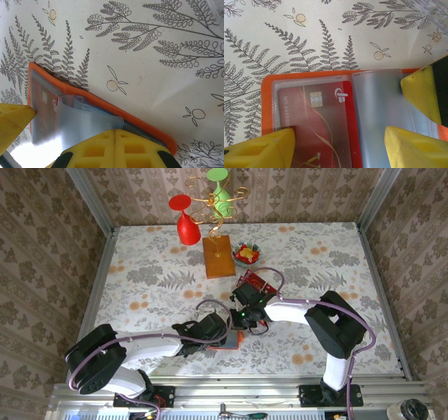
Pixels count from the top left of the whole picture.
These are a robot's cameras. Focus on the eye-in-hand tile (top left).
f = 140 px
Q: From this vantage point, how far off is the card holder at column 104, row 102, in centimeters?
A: about 9.9 centimeters
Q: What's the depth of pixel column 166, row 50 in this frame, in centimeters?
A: about 7.0 centimeters
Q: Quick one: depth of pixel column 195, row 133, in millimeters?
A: about 72 millimeters
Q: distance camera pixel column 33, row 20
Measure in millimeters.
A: about 120 millimeters
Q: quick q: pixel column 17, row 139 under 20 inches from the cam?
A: yes
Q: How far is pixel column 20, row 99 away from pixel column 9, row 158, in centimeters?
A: about 16.6 centimeters
